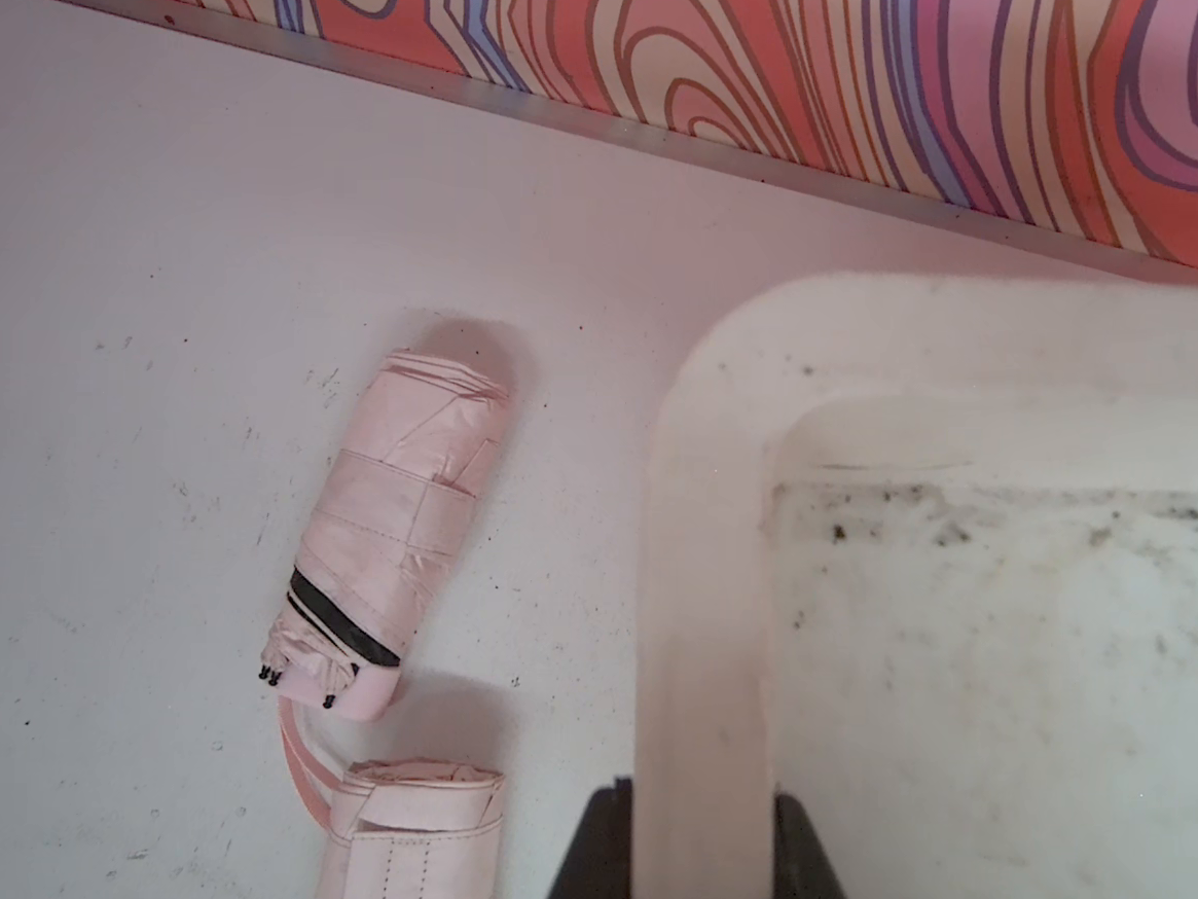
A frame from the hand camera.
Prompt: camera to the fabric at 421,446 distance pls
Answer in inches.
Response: The depth is 12.3 inches.

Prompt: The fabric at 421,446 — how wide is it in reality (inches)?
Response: Something like 2.6 inches.

